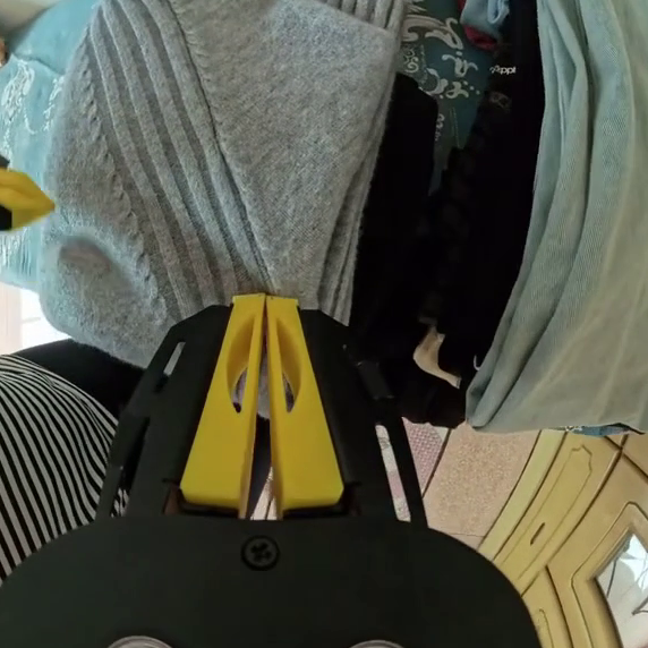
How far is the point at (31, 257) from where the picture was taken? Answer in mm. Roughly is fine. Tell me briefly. 613mm.
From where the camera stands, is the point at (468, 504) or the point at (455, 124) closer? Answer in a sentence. The point at (455, 124) is nearer the lens.
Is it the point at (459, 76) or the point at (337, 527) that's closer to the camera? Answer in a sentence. The point at (337, 527) is nearer the lens.
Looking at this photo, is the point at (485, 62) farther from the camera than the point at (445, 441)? No.
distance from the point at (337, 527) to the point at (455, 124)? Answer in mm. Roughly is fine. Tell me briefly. approx 546mm
